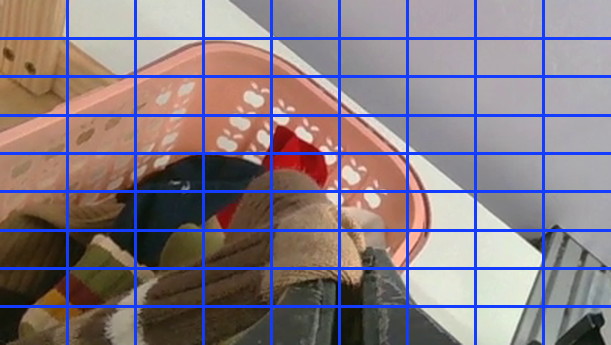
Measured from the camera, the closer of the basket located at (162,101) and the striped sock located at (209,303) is the striped sock.
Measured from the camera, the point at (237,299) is 140 millimeters away.
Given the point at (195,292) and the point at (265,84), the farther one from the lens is the point at (265,84).
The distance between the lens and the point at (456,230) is 736 millimeters.
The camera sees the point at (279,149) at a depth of 473 millimeters.
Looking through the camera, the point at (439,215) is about 738 millimeters away.
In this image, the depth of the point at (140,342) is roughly 161 millimeters.
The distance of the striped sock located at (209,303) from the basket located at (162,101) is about 312 millimeters.
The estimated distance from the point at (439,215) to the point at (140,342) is 607 millimeters.
